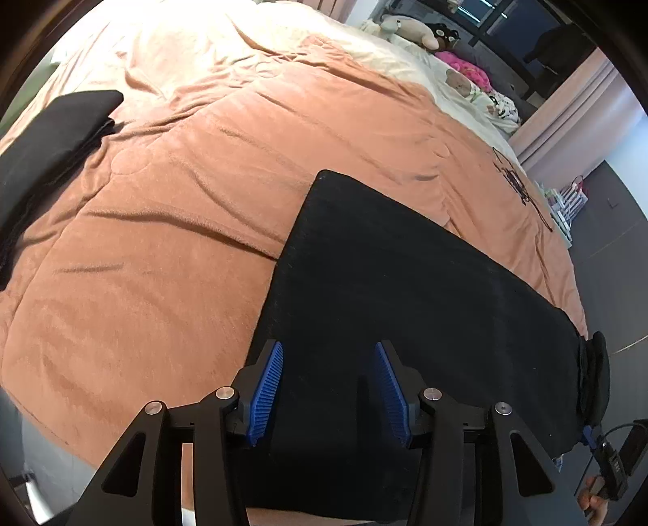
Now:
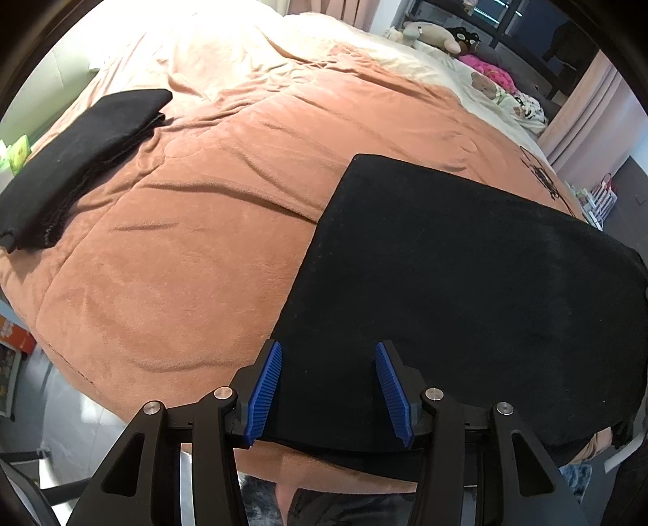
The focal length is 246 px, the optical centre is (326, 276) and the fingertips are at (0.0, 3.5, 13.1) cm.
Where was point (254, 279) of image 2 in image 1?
[209, 335]
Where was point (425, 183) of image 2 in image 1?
[392, 217]
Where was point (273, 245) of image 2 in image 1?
[227, 292]
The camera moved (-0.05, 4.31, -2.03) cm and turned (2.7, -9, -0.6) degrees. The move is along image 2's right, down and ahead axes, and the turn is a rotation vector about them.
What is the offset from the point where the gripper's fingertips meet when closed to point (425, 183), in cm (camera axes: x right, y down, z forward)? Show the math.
In image 1: (392, 217)
Lens distortion: too large to triangulate
Depth ≈ 21.8 cm
Right of the camera ≈ 9.7 cm
Down from the camera ≈ -9.3 cm
Offset = (right, down, depth) − fingertips = (9.7, -9.3, 21.8) − (0.0, 3.5, 13.1) = (9.7, -12.8, 8.7) cm
Would closing now pinch that exact spot? no
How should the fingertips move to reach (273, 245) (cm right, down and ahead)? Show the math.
In image 1: (227, 292)
Lens distortion: small
Without the rotation = (227, 292) rotated by (-2.7, 9, 0.6) degrees = (269, 302)
Disparity in y = 302 − 245 = 57 px
Pixels from centre = 302 − 276 = 26 px
Depth = (focal length × move down − pixels from centre × move ahead) / disparity = (246 × 4.31 − 26 × (-2.03)) / 57 = (1060.26 − (-52.78)) / 57 = 1113.04 / 57 = 19.5 cm
Right of the camera ≈ -4.4 cm
Down from the camera ≈ -2.5 cm
Offset = (right, down, depth) − fingertips = (-4.4, -2.5, 19.5) − (0.0, 3.5, 13.1) = (-4.4, -6.0, 6.4) cm
Would closing now pinch that exact spot? no
